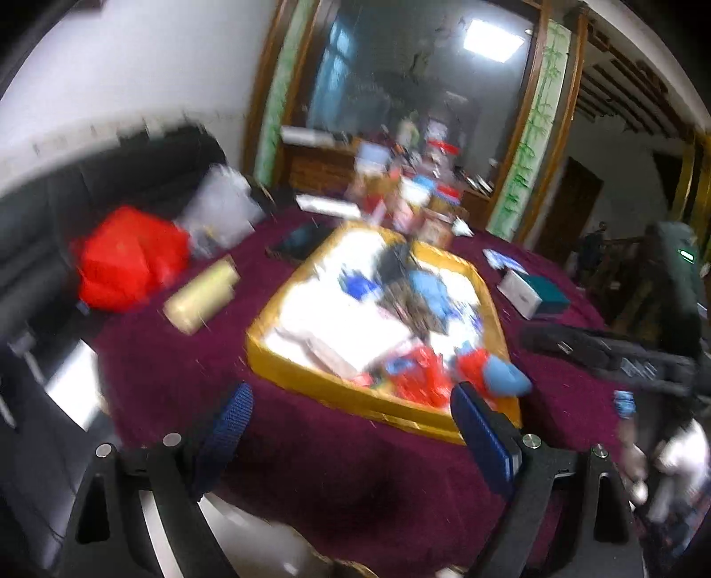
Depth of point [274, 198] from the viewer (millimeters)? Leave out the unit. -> 1251
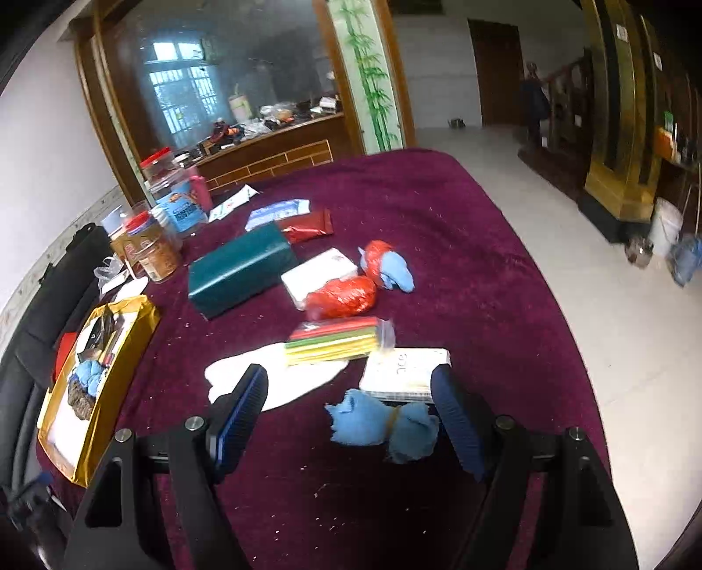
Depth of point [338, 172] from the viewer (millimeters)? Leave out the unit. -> 596
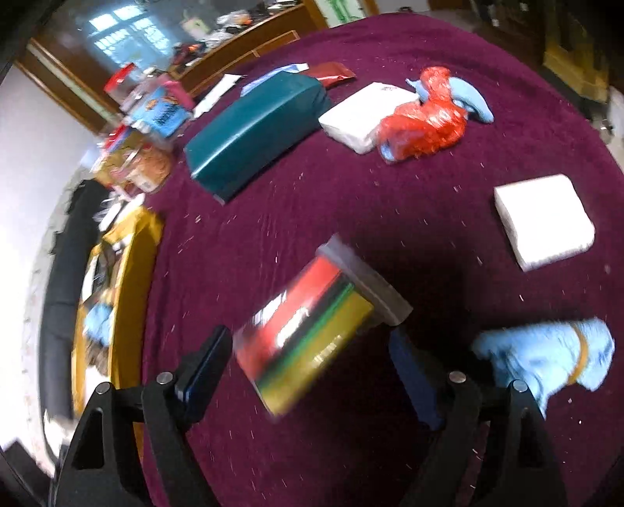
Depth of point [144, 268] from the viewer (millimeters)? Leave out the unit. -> 232
